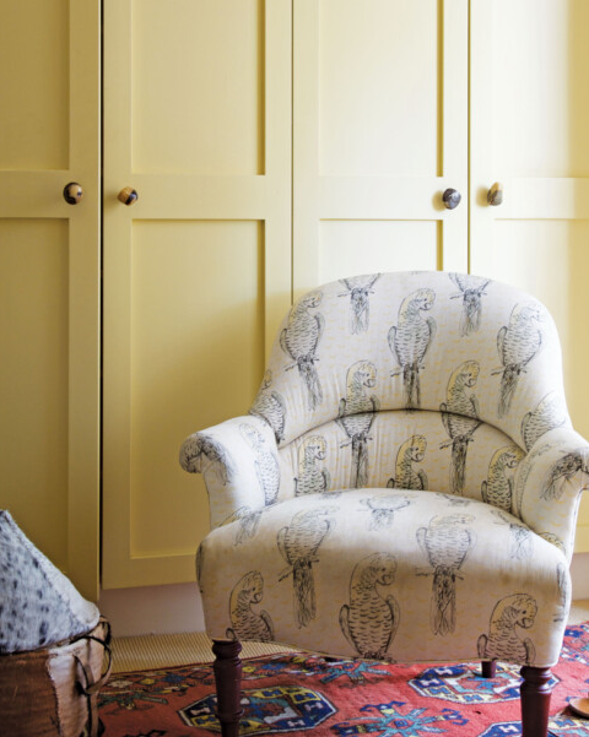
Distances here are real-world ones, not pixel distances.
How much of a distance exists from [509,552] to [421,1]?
151 cm

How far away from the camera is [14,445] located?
6.88ft

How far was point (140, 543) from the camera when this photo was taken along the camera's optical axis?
2180mm

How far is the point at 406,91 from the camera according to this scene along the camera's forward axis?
88.9 inches

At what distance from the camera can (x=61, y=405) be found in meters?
2.11

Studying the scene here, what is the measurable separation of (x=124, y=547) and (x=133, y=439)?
0.27 m

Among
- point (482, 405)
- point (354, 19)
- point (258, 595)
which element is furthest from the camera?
point (354, 19)

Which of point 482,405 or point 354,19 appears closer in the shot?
point 482,405

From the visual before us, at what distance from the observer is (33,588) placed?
153cm

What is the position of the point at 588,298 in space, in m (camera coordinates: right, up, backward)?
(0.82, 0.20, -2.42)

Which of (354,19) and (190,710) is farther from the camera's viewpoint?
(354,19)

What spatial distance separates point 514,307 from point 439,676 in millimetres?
824

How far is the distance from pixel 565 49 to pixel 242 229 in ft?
3.41

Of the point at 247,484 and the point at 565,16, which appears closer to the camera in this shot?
the point at 247,484

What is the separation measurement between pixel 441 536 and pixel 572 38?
1.59m

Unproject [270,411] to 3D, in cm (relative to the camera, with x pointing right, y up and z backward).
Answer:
(-5, -9, -189)

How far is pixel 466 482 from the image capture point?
186 cm

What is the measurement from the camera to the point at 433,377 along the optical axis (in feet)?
6.38

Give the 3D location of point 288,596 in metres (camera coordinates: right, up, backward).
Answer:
(-0.01, -0.39, -1.49)

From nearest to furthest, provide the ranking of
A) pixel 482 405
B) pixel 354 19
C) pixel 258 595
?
pixel 258 595 < pixel 482 405 < pixel 354 19

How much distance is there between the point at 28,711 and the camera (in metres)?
1.46

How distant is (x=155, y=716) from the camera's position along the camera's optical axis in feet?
5.61

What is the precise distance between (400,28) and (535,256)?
28.0 inches
